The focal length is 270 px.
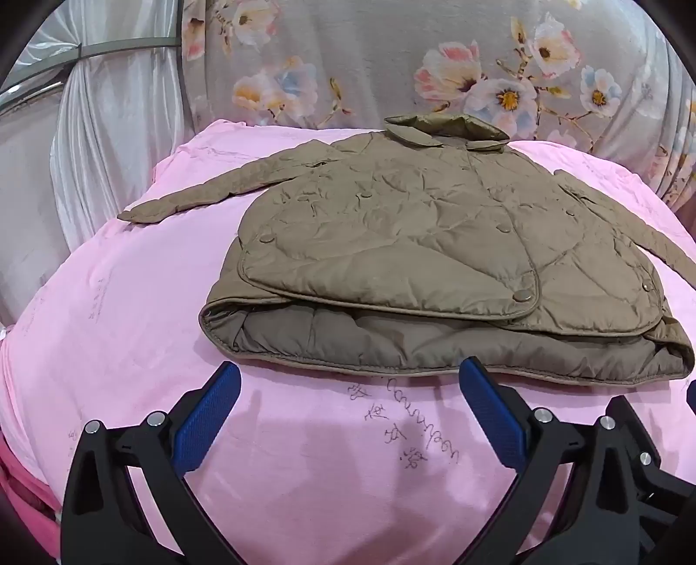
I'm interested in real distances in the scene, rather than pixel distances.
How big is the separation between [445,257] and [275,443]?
15.4 centimetres

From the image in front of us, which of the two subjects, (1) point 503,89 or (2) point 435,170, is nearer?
(2) point 435,170

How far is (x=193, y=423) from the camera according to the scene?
6.6cm

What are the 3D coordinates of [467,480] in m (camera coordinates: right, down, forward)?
(0.059, 0.098, 0.095)

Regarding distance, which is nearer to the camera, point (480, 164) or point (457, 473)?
point (457, 473)

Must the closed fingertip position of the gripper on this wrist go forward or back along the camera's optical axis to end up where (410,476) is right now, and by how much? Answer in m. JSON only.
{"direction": "back", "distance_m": 0.029}

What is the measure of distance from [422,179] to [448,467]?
323mm

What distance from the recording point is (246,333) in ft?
0.505

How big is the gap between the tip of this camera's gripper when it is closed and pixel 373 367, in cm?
1.7

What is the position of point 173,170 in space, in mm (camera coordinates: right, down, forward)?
(-420, -267, 499)

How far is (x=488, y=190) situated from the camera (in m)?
0.308

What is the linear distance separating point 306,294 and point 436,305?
0.077 meters

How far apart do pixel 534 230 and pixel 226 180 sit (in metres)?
0.473

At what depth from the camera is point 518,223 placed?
21.0 cm

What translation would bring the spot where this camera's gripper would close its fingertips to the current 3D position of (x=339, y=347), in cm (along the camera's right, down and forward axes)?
(-0.5, 0.0, 0.8)

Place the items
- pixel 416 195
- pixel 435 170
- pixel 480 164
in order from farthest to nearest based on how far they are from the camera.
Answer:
pixel 480 164 → pixel 435 170 → pixel 416 195

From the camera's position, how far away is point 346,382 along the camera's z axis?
0.145 m

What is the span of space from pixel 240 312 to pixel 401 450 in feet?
0.418

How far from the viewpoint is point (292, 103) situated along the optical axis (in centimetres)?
62.8

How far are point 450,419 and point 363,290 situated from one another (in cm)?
8.9

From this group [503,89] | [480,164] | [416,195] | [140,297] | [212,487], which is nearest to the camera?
[212,487]

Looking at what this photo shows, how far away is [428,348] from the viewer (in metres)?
0.128

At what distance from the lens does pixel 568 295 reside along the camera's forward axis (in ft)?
0.450

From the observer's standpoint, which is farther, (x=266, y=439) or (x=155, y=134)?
(x=155, y=134)

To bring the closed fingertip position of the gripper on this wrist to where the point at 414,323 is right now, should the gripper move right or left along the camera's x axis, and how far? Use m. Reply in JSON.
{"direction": "right", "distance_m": 0.037}

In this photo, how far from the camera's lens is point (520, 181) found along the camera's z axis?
33.9 cm

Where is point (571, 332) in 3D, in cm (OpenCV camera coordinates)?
(13.7, 3.1, 11.9)
